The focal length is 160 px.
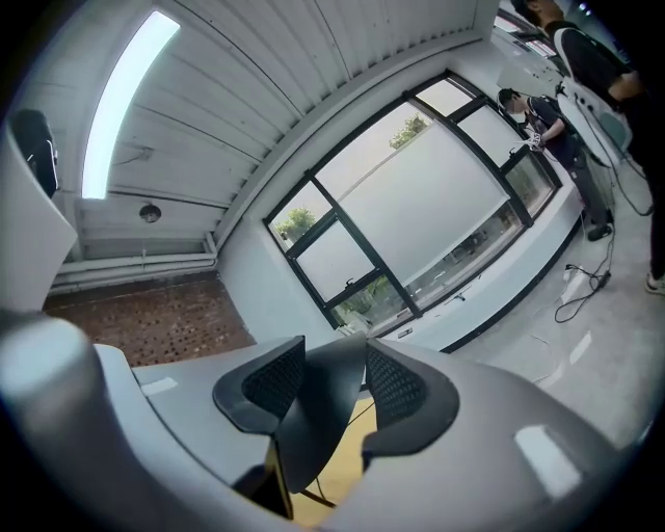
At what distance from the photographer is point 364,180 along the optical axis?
1.677 metres

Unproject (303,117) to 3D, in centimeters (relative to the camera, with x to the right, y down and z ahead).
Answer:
(-34.8, -164.3, 138.5)

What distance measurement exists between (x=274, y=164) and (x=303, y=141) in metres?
0.424

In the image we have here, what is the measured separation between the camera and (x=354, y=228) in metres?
1.690

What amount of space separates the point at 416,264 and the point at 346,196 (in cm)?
109.8

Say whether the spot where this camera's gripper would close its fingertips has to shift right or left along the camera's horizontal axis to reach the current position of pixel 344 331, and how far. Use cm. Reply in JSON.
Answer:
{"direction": "right", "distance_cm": 11.4}

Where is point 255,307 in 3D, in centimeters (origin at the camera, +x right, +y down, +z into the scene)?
(-109.8, 61.6, 198.3)

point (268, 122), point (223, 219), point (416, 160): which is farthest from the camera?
point (223, 219)

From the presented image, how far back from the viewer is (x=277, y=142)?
59.78 inches

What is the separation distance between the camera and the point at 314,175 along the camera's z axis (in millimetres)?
1819

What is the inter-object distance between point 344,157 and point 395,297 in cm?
180.8

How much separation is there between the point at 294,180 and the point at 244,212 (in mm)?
804

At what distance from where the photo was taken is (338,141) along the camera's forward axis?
1.690 meters

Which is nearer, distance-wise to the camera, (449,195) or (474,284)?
(474,284)

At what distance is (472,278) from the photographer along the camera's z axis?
4.383 feet

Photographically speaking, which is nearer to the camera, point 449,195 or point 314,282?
point 449,195

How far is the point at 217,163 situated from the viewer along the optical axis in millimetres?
1263

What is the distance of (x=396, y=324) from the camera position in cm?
163.8

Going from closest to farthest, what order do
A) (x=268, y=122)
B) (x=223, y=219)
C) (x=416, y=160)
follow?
(x=268, y=122) < (x=416, y=160) < (x=223, y=219)

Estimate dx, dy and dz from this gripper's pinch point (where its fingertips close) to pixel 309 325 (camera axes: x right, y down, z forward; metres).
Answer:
(-0.286, 0.676, 1.609)

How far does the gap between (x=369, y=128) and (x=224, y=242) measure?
2.594m

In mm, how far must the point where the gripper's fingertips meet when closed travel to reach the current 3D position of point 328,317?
1911

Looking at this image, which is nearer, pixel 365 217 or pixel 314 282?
pixel 365 217

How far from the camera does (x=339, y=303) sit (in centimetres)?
184.6

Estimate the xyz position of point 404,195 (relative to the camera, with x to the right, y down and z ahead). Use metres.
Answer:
(0.765, -0.728, 1.550)

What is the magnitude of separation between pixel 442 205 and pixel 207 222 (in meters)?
2.943

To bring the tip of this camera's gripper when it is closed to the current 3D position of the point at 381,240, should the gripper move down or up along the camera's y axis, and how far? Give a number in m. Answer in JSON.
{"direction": "up", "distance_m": 0.294}
